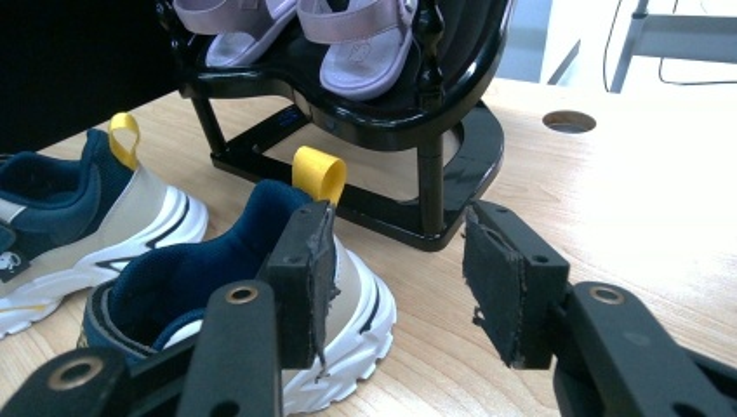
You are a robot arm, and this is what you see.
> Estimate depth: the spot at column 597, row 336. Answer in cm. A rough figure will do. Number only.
6
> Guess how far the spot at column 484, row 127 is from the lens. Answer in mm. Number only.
368
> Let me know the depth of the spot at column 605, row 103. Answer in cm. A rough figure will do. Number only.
40
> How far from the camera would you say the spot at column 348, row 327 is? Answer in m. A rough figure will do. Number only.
0.19
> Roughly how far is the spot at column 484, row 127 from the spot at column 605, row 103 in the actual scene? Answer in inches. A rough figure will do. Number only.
6
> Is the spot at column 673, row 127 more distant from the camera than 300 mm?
Yes
